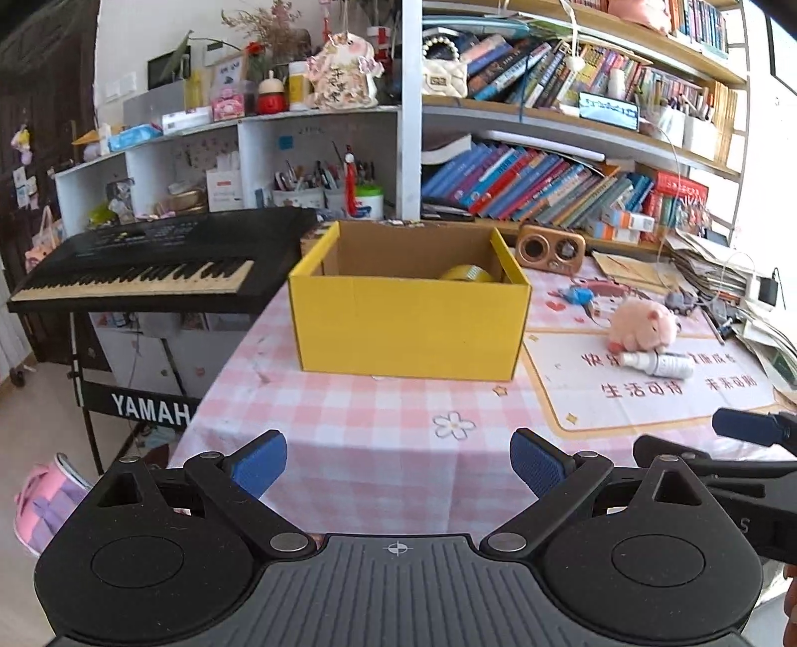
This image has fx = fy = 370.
Does dragging the round pink plush toy at (643, 324) leftward take it away from the middle of the image?
[A] yes
[B] no

[B]

If told to leave out the narrower object, which of the yellow box at (372, 306) or the round pink plush toy at (643, 324) would you keep?
[A] the round pink plush toy
[B] the yellow box

[B]

